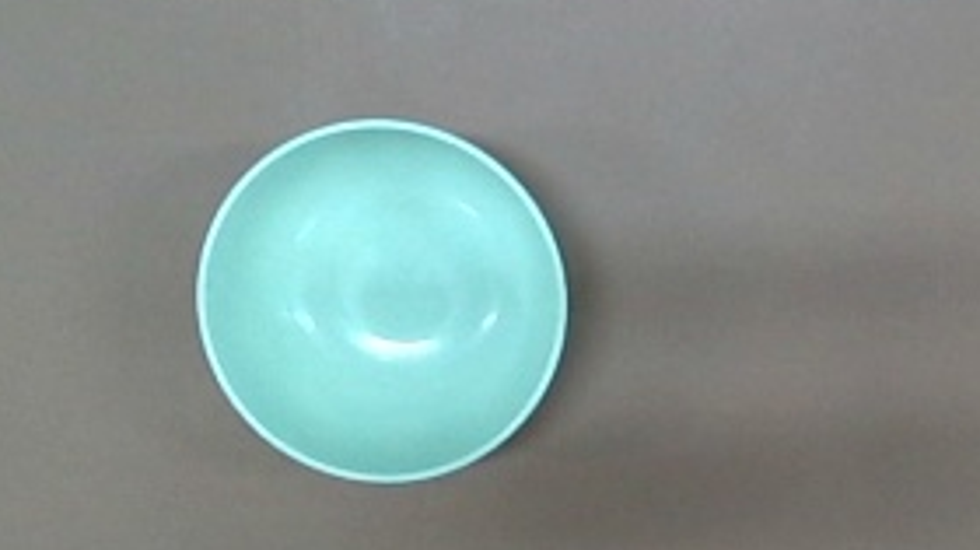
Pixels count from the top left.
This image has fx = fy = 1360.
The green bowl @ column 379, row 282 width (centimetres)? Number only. 13.6
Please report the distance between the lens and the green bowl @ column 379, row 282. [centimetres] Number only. 53.5
